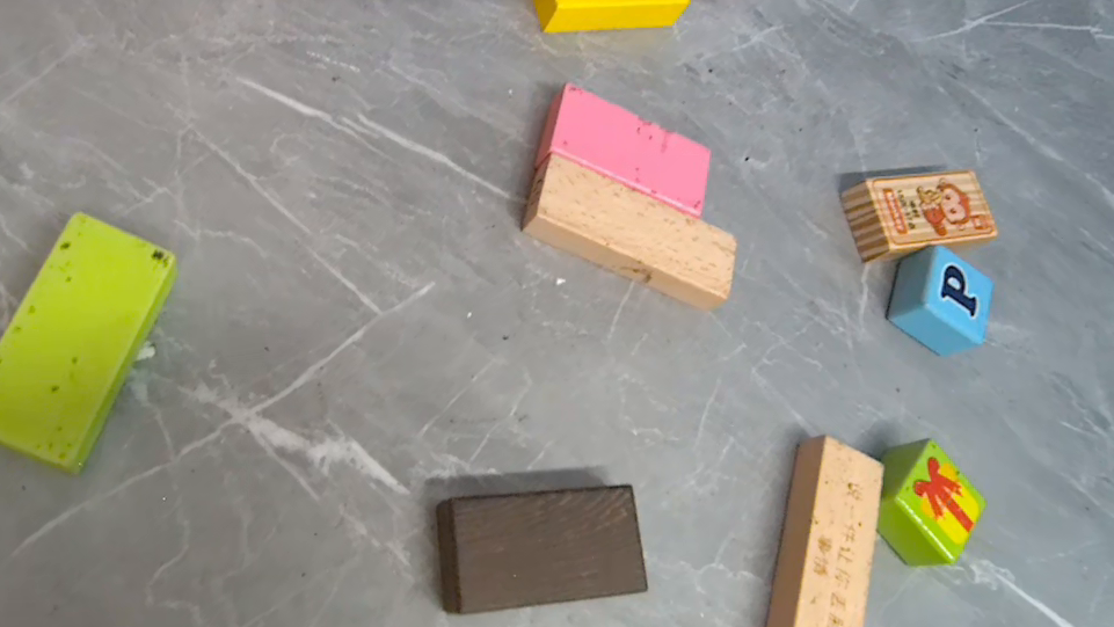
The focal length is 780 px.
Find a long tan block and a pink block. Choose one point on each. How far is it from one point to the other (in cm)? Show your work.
Long tan block: at (591, 216), depth: about 26.8 cm
Pink block: at (591, 133), depth: about 27.8 cm
Difference across the image: about 2.9 cm
Depth difference = 27.8 - 26.8 = 1.0 cm
Straight-line distance = sqrt(difference across the image^2 + depth difference^2) = sqrt(2.9^2 + 1.0^2) = 3.1 cm
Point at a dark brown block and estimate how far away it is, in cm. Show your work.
Location: (529, 548)
Opposite edges: (441, 558), (639, 536)
Apparent size = sqrt((639 - 441)^2 + (558 - 536)^2) = 199 px
Actual size: about 6.1 cm
Depth = focal length * actual size / apparent size = 780 * 6.1 / 199 = 23.9 cm
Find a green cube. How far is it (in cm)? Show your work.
Location: (58, 365)
Opposite edges: (15, 314), (128, 370)
Apparent size = sqrt((128 - 15)^2 + (370 - 314)^2) = 126 px
Actual size: about 3.2 cm
Depth = focal length * actual size / apparent size = 780 * 3.2 / 126 = 19.8 cm
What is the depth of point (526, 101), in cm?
29.2
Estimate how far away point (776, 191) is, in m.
0.314
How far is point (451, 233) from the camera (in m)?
0.266
